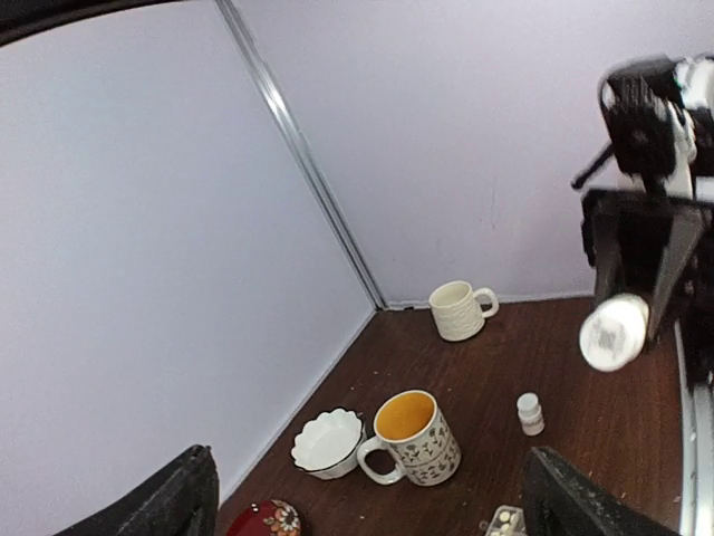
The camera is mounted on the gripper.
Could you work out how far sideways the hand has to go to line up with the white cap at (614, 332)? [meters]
right by 0.103 meters

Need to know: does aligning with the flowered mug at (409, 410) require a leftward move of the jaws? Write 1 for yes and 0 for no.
0

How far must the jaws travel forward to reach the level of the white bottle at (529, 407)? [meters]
roughly 0.276 meters

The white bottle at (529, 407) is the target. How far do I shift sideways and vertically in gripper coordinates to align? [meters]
right by 0.210 meters; down by 0.251 meters

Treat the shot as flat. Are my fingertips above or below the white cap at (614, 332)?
below

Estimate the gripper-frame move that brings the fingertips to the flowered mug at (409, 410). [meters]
right by 0.055 meters; down by 0.286 meters; forward by 0.318 meters

